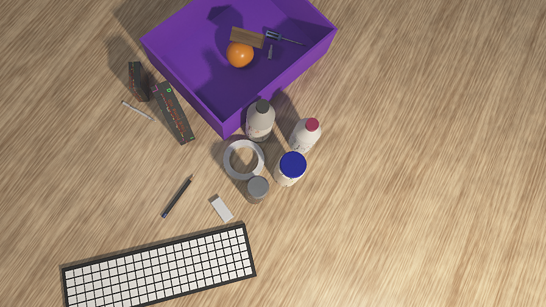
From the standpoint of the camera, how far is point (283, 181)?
0.844 m

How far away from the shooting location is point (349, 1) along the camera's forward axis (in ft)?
3.504

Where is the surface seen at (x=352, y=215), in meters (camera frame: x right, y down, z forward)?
(0.209, 0.163, 0.912)

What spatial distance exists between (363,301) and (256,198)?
15.25 inches

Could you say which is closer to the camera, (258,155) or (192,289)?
(192,289)

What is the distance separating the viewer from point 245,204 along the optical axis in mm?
890

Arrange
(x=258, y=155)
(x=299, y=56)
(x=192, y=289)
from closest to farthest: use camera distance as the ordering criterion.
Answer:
(x=192, y=289)
(x=258, y=155)
(x=299, y=56)

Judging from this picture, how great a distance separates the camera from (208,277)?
827 mm

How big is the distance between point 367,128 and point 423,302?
472mm

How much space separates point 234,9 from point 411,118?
603mm

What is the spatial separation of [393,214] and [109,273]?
0.719m

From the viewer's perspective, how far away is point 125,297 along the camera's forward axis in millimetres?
796

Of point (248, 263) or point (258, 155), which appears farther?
point (258, 155)

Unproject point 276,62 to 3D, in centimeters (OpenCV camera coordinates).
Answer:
(1.0, -26.1, 99.1)

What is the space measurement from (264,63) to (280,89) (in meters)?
0.100

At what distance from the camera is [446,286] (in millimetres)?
893

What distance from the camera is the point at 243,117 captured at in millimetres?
888

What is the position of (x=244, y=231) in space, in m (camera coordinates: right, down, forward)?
(-0.070, 0.194, 0.860)

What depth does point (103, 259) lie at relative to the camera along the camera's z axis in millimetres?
813

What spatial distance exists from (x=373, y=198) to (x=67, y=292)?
2.544 feet

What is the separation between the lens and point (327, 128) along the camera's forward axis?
37.88 inches

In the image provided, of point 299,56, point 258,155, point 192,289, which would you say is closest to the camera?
point 192,289
